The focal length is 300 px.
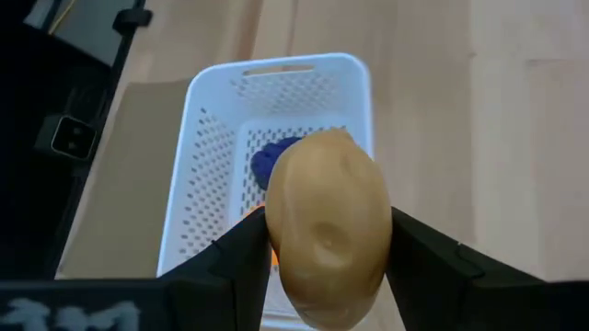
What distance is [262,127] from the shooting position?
31.3 centimetres

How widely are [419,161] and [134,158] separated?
302mm

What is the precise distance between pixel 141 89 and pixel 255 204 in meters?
0.22

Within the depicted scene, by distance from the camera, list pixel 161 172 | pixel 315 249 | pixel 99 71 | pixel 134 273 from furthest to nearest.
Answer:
pixel 99 71 > pixel 161 172 > pixel 134 273 > pixel 315 249

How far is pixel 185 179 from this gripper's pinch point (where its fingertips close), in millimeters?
167

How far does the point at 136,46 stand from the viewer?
1.308 feet

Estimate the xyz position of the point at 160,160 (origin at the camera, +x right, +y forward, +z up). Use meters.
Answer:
(-0.149, 0.327, 0.007)

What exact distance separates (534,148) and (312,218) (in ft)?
0.87

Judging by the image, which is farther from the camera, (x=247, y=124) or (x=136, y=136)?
(x=136, y=136)

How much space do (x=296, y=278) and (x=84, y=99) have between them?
0.40 meters

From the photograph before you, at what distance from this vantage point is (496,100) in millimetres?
272

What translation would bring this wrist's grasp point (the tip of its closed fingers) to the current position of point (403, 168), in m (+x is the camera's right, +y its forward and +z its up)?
(0.088, 0.165, 0.017)

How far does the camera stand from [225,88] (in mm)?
264

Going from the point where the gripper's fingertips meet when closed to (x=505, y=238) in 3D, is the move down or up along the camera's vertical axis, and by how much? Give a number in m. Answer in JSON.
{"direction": "down", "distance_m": 0.039}

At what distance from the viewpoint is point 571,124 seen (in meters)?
0.25

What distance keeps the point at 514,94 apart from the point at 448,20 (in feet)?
0.33

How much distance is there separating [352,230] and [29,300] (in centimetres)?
6.4

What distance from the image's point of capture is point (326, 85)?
0.801ft

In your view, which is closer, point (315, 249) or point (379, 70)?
point (315, 249)

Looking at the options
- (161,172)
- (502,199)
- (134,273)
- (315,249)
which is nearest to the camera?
(315,249)

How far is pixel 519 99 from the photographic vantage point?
0.27 metres

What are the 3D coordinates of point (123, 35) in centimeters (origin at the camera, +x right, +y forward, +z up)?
(-23.8, 40.9, 18.1)

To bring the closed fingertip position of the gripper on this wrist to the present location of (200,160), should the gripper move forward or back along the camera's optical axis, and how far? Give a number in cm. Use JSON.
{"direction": "forward", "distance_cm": 15.1}

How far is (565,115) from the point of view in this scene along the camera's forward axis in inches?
10.02

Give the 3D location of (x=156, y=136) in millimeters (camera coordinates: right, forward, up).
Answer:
(-158, 339, 34)

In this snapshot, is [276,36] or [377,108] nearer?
[377,108]

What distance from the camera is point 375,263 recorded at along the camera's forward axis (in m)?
0.08
